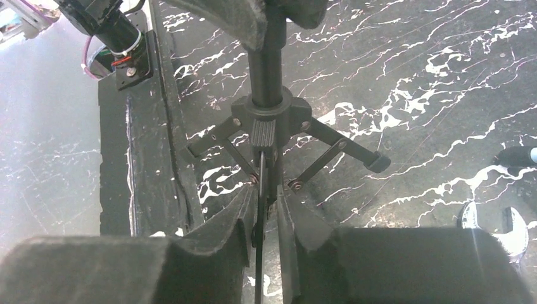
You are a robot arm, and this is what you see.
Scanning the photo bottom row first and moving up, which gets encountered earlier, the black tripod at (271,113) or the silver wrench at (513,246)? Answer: the silver wrench
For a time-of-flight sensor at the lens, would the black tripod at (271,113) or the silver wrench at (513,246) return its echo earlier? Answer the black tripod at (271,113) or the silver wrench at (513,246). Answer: the silver wrench
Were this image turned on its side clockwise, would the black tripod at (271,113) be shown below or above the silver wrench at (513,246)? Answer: above
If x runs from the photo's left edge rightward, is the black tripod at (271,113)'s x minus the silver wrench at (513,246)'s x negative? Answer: yes
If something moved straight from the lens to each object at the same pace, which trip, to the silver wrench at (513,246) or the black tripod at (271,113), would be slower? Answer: the black tripod
